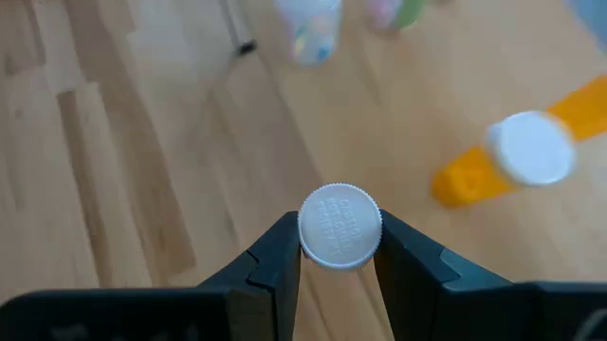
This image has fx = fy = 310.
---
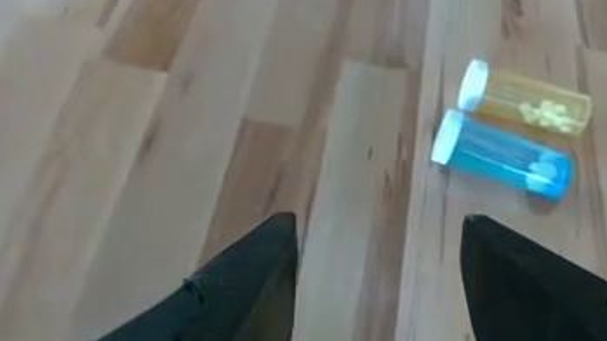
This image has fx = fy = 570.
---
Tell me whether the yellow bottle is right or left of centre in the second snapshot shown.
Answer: right
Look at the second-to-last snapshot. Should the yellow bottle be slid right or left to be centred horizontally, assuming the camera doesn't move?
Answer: left
